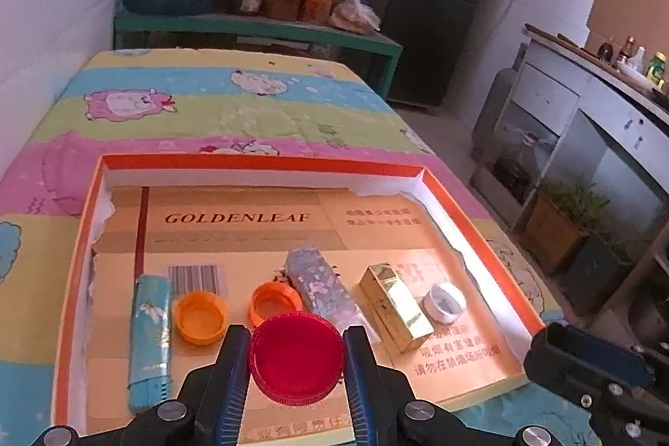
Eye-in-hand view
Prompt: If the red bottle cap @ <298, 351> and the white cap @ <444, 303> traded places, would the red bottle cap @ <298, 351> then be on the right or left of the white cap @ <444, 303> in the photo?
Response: right

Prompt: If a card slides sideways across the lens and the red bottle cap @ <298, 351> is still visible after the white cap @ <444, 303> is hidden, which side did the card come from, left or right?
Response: right

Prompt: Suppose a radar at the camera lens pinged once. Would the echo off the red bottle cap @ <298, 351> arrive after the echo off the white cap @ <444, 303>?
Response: no

